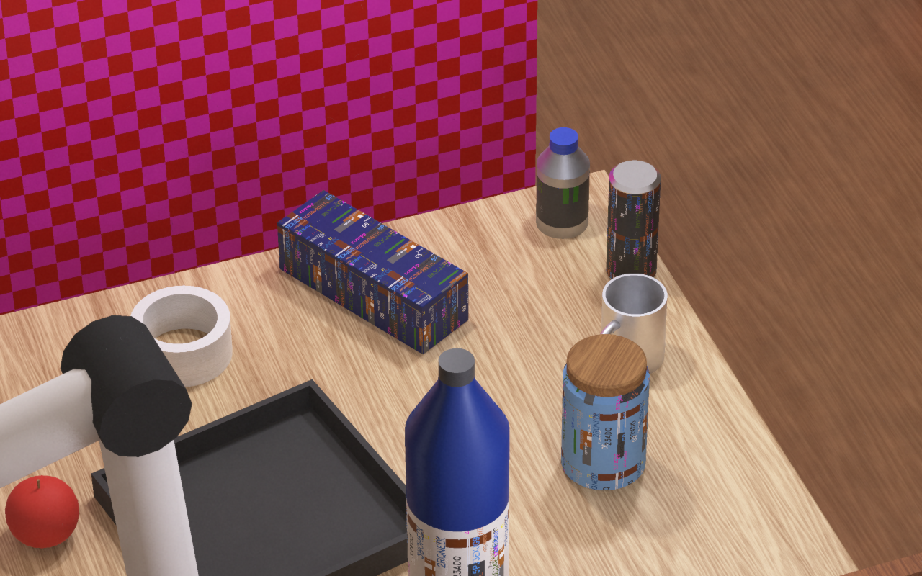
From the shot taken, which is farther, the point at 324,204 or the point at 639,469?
the point at 324,204

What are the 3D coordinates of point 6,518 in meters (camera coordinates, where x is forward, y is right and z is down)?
(3.092, -0.433, 0.219)

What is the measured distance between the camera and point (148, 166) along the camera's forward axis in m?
3.612

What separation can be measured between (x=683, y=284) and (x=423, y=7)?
86.7 cm

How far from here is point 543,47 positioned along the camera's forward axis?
15.543ft

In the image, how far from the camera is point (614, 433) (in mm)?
3109

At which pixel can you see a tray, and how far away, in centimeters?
(287, 492), 316.2 centimeters

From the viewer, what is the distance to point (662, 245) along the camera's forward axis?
173.36 inches

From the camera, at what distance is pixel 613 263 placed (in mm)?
3377

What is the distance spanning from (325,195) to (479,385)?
29.64 inches

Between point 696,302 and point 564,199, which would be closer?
point 564,199

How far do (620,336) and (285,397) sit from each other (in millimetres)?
348

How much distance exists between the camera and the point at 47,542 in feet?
10.117

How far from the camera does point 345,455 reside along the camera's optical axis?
3201 mm

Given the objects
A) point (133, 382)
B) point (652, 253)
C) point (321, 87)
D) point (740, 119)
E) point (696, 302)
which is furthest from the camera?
point (740, 119)

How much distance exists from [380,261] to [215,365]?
201 mm

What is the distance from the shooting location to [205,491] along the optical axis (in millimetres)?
3164

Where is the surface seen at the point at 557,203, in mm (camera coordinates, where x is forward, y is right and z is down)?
(3419, 101, -89)
